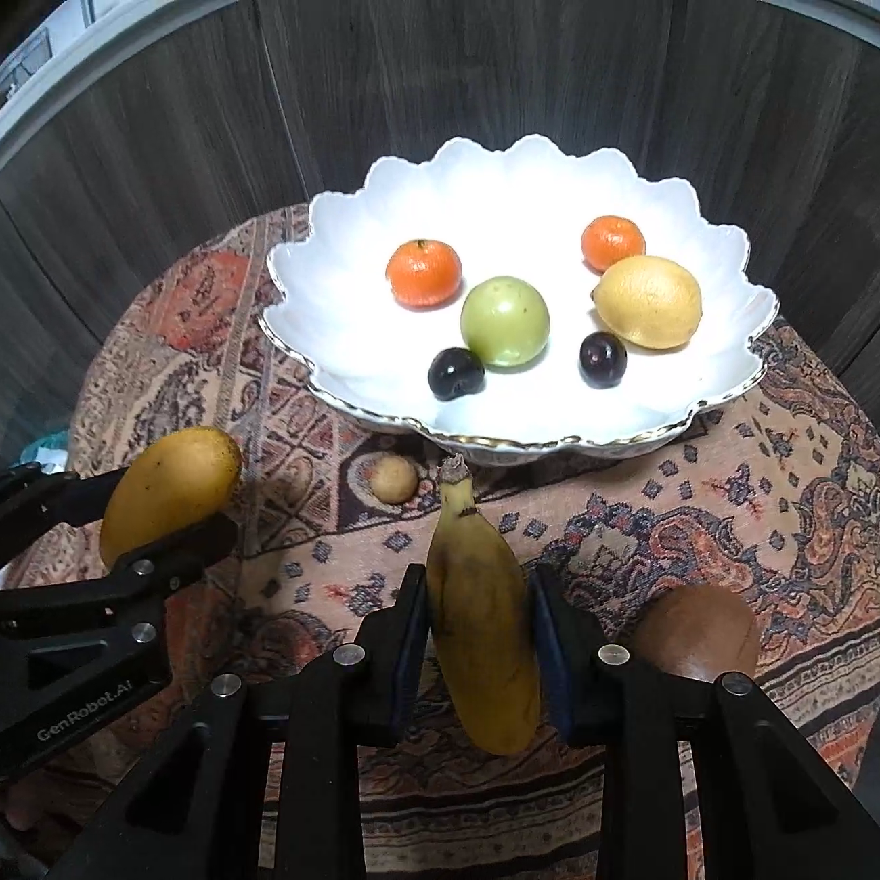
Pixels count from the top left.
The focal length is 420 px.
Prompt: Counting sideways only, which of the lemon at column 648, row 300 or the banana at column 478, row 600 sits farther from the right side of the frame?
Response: the banana

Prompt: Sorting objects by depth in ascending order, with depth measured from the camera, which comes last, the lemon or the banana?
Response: the lemon

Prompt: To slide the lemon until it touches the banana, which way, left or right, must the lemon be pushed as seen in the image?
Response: left

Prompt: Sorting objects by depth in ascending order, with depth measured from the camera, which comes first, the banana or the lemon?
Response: the banana

